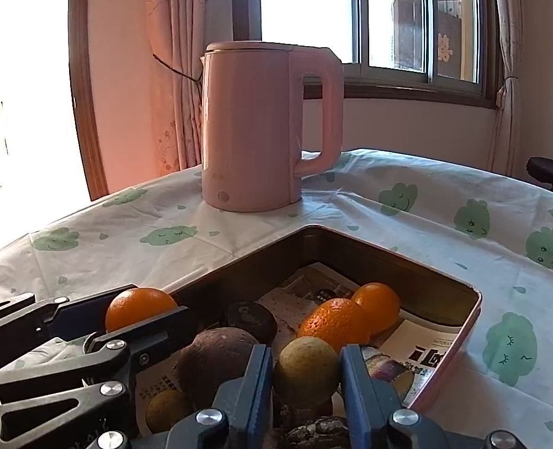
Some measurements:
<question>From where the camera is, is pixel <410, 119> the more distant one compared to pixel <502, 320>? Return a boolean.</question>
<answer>true</answer>
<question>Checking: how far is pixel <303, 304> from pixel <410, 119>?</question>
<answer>The vector from pixel <303, 304> to pixel <410, 119> has a length of 1517 millimetres.</answer>
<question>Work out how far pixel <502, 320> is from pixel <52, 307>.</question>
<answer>Straight-line distance, pixel <502, 320> to pixel <52, 307>: 295 millimetres.</answer>
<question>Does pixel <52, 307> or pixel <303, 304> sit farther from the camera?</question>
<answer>Between pixel <52, 307> and pixel <303, 304>, the greater distance from the camera belongs to pixel <303, 304>.</answer>
